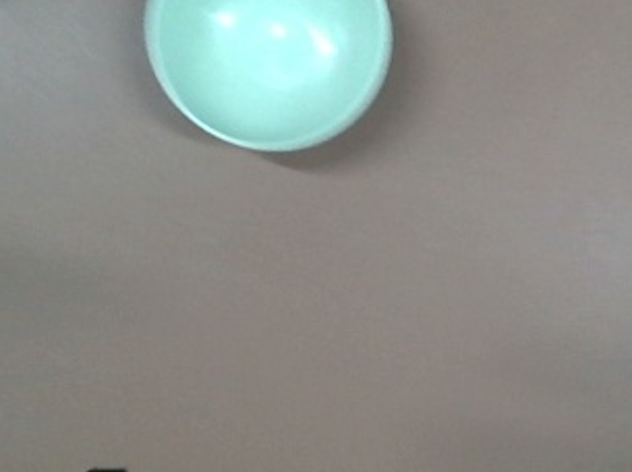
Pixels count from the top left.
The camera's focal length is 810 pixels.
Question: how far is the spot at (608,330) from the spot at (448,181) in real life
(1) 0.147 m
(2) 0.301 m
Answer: 1

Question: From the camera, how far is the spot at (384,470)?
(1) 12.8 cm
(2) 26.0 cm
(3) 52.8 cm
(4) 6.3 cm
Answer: 3

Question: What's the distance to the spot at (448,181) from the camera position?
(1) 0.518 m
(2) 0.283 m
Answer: 1

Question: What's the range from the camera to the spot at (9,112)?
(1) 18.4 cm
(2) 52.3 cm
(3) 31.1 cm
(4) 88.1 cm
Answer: 2

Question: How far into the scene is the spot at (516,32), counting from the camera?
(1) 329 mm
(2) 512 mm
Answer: 2

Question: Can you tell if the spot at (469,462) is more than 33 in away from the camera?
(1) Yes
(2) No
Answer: 2

